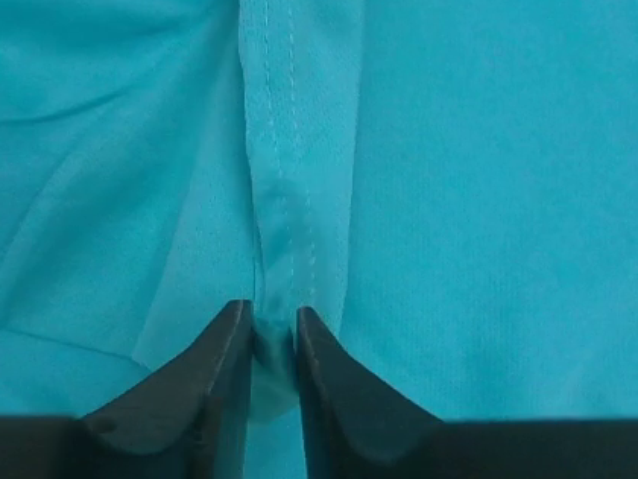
forward end effector travel left to the teal cloth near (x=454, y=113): 7.4 cm.
the teal cloth lateral position vs fingertips: Right: 5.9 cm.
